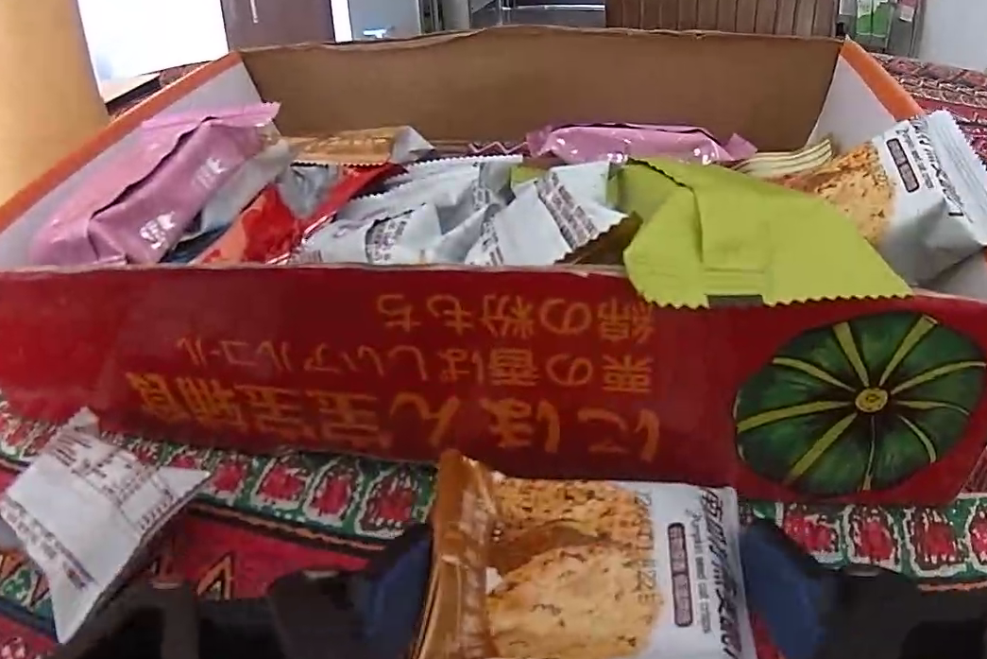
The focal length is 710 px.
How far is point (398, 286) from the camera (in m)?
0.141
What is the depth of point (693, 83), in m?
0.323
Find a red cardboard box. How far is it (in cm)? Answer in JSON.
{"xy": [552, 370], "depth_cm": 15.3}
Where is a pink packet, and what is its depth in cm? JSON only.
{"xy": [578, 144], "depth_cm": 28.3}
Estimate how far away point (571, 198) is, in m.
0.176
